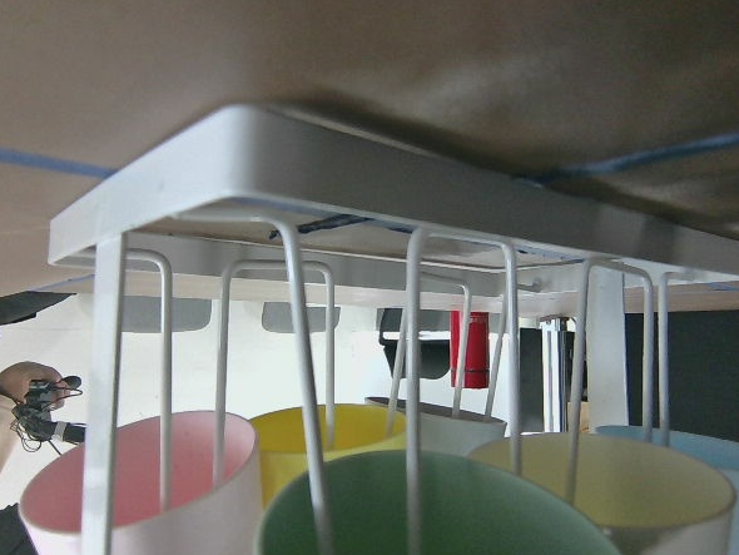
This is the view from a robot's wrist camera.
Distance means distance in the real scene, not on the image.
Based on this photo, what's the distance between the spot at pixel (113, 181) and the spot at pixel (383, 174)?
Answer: Somewhere around 2.6 inches.
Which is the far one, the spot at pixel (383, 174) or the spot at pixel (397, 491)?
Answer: The spot at pixel (397, 491) is the farther one.
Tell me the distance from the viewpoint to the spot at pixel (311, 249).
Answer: It's 10.0 inches away.
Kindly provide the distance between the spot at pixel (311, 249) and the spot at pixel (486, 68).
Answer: About 7.1 inches, straight-line.
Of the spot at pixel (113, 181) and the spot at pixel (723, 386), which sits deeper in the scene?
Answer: I'd go with the spot at pixel (723, 386).
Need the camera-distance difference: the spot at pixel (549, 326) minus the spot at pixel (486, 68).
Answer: It's 35.4 inches farther away.
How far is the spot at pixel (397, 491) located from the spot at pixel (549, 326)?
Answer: Roughly 34.5 inches.
